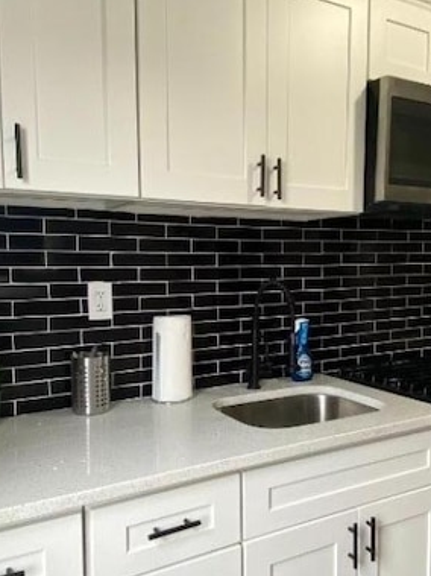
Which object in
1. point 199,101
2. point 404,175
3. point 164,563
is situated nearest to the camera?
point 164,563

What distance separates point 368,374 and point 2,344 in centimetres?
136

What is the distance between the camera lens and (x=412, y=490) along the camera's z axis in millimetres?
1622

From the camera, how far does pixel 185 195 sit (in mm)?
1567

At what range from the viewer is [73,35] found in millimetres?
1405

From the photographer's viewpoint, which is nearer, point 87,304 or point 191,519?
point 191,519

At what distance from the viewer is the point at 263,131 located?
1705mm

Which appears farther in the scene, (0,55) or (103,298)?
(103,298)

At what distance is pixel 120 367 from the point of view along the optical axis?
6.00 feet

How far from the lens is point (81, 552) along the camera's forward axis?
3.76ft

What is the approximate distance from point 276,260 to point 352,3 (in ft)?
3.09

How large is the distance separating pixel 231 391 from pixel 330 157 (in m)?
0.90

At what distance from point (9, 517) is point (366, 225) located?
1859 millimetres

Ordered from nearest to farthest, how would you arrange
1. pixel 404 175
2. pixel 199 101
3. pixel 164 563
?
pixel 164 563 → pixel 199 101 → pixel 404 175

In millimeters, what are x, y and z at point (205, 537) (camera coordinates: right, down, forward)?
(-22, 611, 1286)

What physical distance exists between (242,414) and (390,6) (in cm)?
156

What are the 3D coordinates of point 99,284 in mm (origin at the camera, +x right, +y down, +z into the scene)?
(-381, -6, 1783)

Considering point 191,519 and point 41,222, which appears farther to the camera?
point 41,222

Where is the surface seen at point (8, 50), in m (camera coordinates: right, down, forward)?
(-0.50, -0.57, 1.33)

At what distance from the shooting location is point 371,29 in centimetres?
190

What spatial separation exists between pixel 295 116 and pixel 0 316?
113cm

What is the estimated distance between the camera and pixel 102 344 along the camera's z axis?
5.88ft

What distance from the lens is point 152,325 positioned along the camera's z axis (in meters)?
1.82
